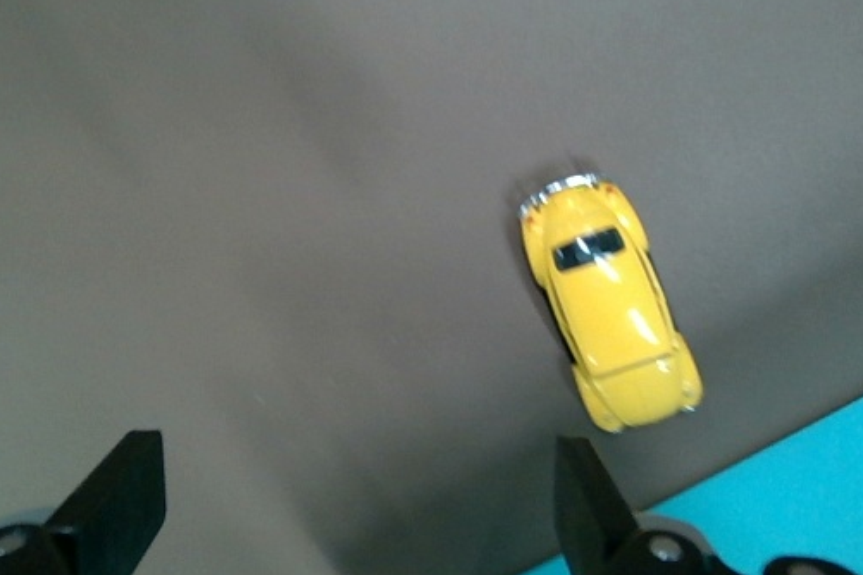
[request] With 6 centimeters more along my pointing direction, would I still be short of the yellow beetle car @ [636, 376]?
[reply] yes
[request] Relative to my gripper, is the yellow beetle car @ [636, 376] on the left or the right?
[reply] Confirmed: right.
